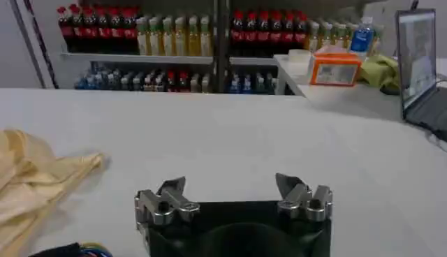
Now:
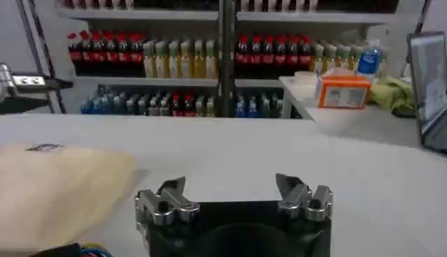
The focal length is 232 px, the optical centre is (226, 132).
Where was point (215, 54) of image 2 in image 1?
[210, 31]
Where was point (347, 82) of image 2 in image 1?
[338, 60]
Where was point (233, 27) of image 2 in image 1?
[228, 3]
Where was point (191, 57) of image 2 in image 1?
[186, 34]
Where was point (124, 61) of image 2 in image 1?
[117, 37]
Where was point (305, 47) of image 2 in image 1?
[301, 25]
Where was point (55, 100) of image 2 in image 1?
[48, 77]
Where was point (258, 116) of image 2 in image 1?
[253, 93]
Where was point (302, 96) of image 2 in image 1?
[295, 73]
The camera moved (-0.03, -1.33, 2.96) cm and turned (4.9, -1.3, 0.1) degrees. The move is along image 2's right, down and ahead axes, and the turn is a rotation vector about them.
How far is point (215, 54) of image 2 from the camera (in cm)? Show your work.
Same point in image 1: (210, 31)
Lens distortion: small
With the camera's turn undone = (210, 31) rotated by (-4.9, 1.3, -0.1) degrees = (216, 54)
Disparity in x = 216 - 215 = 1 px, too small to triangulate
Depth by eye ≈ 133.6 cm
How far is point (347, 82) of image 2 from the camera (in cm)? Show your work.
Same point in image 1: (338, 60)
Lens distortion: small
With the camera's turn undone = (338, 60) rotated by (-4.9, 1.3, -0.1) degrees = (342, 80)
Disparity in x = 342 - 347 = -5 px, too small to triangulate
Depth by eye ≈ 71.8 cm
